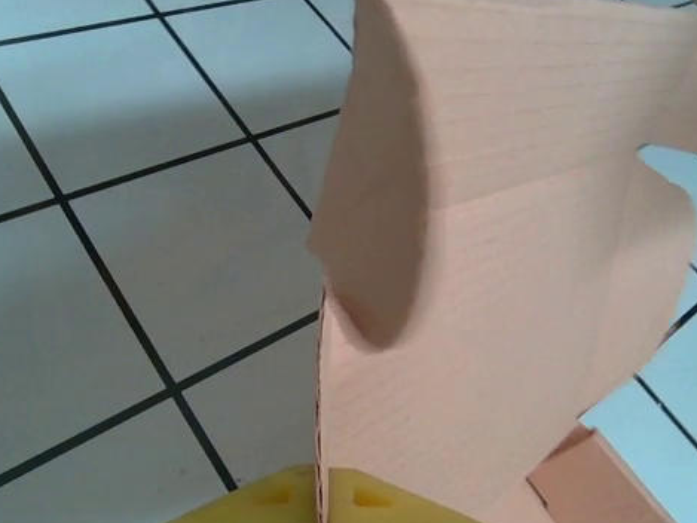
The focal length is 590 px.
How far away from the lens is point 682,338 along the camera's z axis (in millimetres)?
327

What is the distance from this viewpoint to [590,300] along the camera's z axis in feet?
0.546

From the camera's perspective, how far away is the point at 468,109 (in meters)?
0.085

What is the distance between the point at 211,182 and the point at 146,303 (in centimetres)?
7.3

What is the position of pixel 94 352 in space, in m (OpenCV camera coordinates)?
(-0.097, 0.035, 0.217)

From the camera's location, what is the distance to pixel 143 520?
0.192 m

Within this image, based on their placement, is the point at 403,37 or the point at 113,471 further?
the point at 113,471

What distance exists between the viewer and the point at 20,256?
0.228 metres

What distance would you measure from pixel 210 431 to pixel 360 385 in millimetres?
135

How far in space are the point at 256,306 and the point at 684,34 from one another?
0.581 ft

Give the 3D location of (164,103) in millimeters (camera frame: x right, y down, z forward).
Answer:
(-94, -81, 298)

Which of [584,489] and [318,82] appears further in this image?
[318,82]

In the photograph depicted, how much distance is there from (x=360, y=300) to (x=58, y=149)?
0.227 m

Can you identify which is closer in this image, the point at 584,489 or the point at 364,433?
the point at 364,433

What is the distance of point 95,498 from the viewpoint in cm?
19.1

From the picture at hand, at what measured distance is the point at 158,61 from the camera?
31.2 cm

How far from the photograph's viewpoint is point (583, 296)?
0.161 meters

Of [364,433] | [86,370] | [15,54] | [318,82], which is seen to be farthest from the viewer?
[318,82]

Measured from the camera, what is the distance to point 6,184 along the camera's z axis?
0.243 meters

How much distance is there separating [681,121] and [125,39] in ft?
0.884

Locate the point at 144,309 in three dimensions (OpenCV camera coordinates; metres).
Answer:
(-0.083, 0.020, 0.234)

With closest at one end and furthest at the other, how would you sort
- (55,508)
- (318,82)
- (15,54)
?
1. (55,508)
2. (15,54)
3. (318,82)

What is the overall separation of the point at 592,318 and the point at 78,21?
0.961ft
